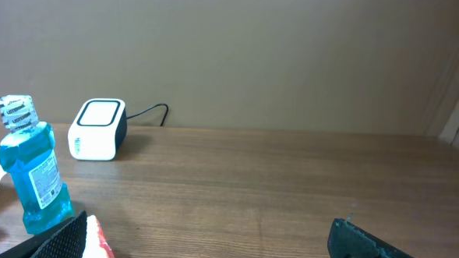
> From the camera's view, to sweep the bottle near <25, 153> away from the gripper, do you sweep to the right?
no
> Rebuilding this photo as paper cutout layers, should the white barcode scanner be placed behind the bottle near <25, 153>?
yes
> Would pulling the white barcode scanner to the left bring it closer to the centre of the photo?
no
> If two balls were rolled at equal speed straight from the camera, one to the bottle near <25, 153> and one to the white barcode scanner, which object would be hit later, the white barcode scanner or the bottle near <25, 153>?
the white barcode scanner
